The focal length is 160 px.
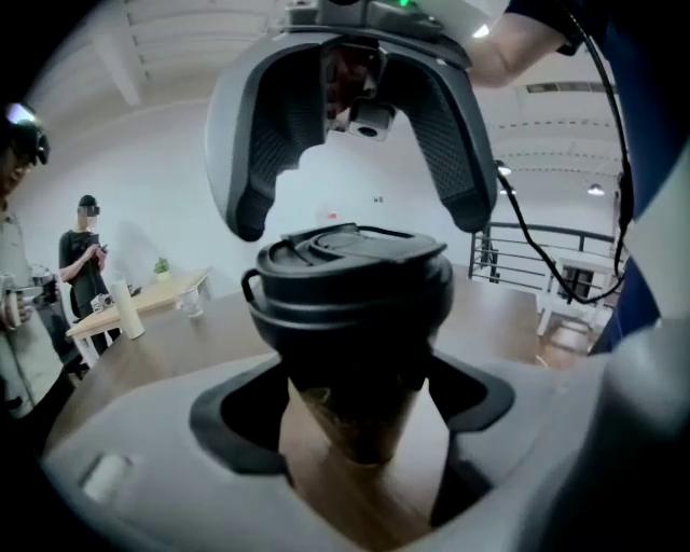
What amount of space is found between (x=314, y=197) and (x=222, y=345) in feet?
6.082

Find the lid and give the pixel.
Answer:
(355,284)

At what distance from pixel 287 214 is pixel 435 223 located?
3178mm

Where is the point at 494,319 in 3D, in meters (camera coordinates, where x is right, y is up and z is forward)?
(0.301, -0.098, 0.265)

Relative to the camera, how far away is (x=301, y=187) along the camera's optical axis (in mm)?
1502

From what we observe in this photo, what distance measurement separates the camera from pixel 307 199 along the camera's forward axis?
5.753ft

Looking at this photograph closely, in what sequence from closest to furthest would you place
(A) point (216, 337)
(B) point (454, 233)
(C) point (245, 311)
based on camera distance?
(A) point (216, 337) < (C) point (245, 311) < (B) point (454, 233)

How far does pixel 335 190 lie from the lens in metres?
1.924

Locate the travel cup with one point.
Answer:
(347, 432)

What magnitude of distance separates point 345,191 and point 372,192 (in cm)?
47.5

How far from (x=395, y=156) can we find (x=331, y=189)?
1407 mm

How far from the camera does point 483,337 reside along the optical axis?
0.738ft

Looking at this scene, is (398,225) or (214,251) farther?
(398,225)

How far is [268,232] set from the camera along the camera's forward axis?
1.431 m

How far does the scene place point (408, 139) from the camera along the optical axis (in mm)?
2394

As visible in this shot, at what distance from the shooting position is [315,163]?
1693 millimetres

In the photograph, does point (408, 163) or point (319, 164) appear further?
point (408, 163)

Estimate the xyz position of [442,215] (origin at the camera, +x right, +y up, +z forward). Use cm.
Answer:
(223.4, 139.7, 347.5)

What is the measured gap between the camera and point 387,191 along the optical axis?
239.7cm
